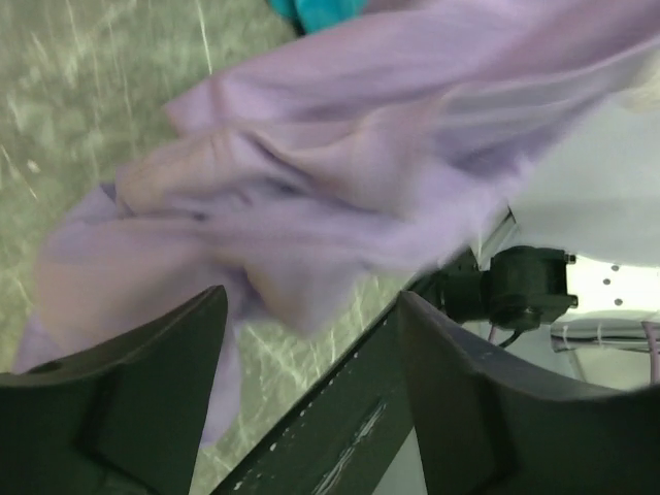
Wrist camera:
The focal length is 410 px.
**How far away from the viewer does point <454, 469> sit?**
roughly 3.3 in

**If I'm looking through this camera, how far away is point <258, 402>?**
roughly 13.0 in

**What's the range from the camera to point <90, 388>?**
roughly 2.6 in

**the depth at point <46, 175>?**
roughly 10.2 in

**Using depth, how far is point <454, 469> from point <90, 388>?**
roughly 2.8 in

